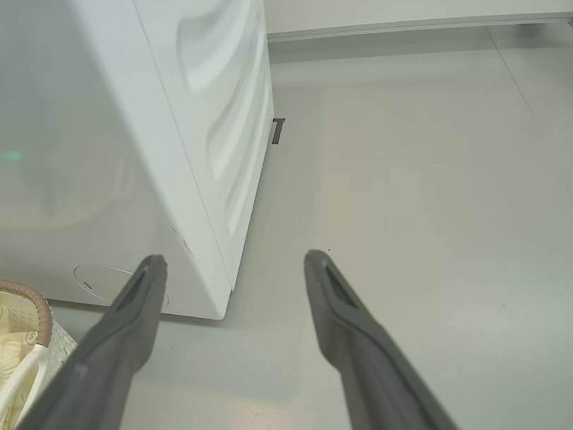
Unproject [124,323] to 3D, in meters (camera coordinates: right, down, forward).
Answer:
(-0.038, 0.025, 0.077)

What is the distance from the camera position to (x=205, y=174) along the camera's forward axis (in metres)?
0.313

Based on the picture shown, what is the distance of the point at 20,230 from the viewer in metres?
0.299

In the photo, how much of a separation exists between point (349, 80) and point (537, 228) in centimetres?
45.3

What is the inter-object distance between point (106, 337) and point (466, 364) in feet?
1.349

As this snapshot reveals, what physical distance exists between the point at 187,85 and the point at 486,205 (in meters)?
0.452

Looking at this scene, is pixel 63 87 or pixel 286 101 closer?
pixel 63 87

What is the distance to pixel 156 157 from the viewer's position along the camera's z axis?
0.222 metres

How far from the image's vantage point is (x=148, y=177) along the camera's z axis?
222mm

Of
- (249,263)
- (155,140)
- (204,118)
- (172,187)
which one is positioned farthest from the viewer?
(249,263)

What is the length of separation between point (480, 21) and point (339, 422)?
31.44 inches

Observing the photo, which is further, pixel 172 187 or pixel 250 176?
pixel 250 176

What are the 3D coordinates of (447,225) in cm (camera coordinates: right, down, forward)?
(21.6, 1.5, 51.2)

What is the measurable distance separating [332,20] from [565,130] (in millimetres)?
468

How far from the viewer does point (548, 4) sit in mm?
734

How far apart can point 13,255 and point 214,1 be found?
1.103ft

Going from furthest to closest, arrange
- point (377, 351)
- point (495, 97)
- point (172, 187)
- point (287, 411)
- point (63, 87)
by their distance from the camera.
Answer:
1. point (495, 97)
2. point (287, 411)
3. point (172, 187)
4. point (63, 87)
5. point (377, 351)

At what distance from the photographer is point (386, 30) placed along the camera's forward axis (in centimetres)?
77.5

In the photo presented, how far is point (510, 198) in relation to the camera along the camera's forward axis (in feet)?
1.762

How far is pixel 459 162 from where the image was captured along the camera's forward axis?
0.591 metres

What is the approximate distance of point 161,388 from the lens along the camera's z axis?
382 mm

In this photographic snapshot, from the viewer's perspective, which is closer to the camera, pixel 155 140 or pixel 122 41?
pixel 122 41

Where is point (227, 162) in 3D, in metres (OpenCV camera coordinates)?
(-0.064, -0.057, 0.376)
